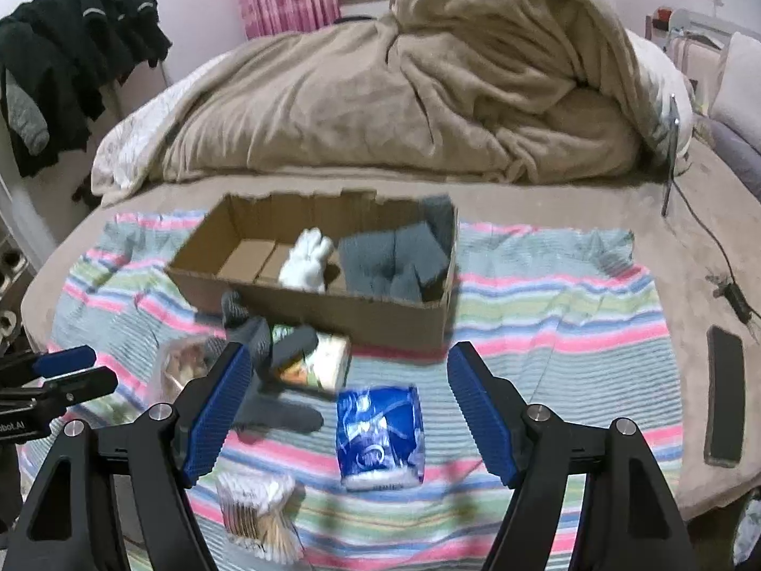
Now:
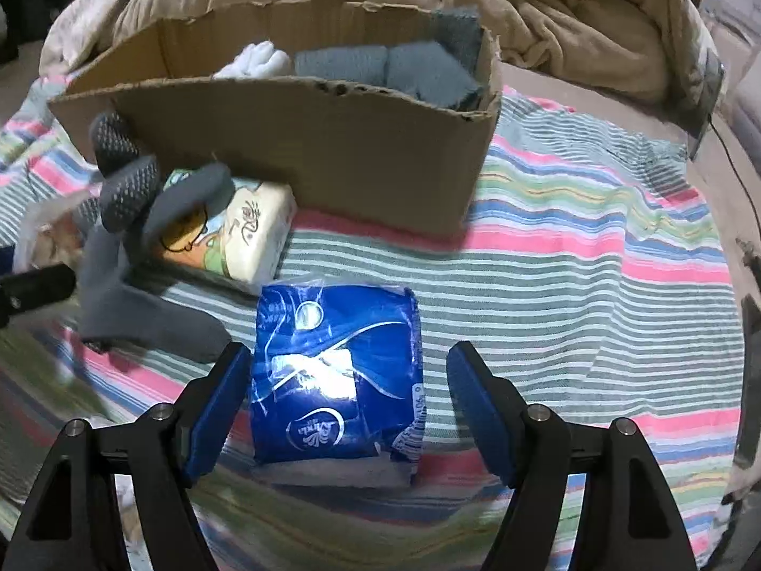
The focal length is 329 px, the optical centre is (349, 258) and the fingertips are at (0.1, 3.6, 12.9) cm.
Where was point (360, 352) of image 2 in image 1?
[390, 418]
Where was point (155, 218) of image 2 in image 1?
[277, 359]
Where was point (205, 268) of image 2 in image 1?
[307, 384]
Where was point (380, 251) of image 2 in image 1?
[397, 365]
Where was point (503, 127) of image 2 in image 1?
[479, 263]
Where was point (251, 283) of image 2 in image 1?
[333, 390]
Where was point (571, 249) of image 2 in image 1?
[512, 348]
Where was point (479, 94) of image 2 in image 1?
[446, 272]
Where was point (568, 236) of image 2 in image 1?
[511, 340]
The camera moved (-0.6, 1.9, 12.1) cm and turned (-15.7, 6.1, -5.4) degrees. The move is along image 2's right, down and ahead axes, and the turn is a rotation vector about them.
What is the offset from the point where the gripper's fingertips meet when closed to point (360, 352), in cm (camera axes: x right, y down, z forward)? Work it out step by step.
Match in image 1: (390, 418)
Lens distortion: too large to triangulate
Estimated depth ≈ 10.2 cm
Right of the camera = (x − centre x) × depth ÷ focal length = (360 − 349) × 10.2 ÷ 329 = 0.3 cm
Down from the camera = (y − centre y) × depth ÷ focal length = (352 − 258) × 10.2 ÷ 329 = 2.9 cm
From the fingertips = (right, down, depth) − fingertips = (0.3, 2.9, 10.2) − (0.1, 3.6, 12.9) = (0.2, -0.7, -2.7) cm
If I closed now, would that point be between the fingertips? maybe
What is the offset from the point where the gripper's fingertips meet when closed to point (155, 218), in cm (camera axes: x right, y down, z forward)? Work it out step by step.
Match in image 1: (277, 359)
Lens distortion: too large to triangulate
Estimated depth ≈ 11.2 cm
Right of the camera ≈ -7.6 cm
Down from the camera ≈ -1.5 cm
From the fingertips = (right, down, depth) − fingertips = (-7.6, -1.5, 11.2) − (0.1, 3.6, 12.9) = (-7.7, -5.1, -1.7) cm
If I closed now, would that point be between the fingertips? no
